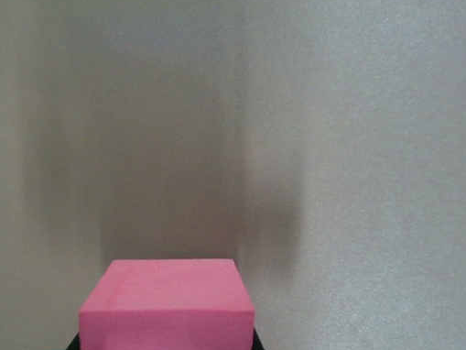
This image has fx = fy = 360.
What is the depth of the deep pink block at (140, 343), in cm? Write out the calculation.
Actual size ≈ 5.7 cm
Edge pixels: (81, 343), (251, 343)
Size in the image = 251 - 81 = 170 px
Distance = focal length * actual size / size in the image = 360 * 5.7 / 170 = 12.1 cm
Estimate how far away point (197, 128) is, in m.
0.173
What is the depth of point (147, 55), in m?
0.174
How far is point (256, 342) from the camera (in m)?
0.134
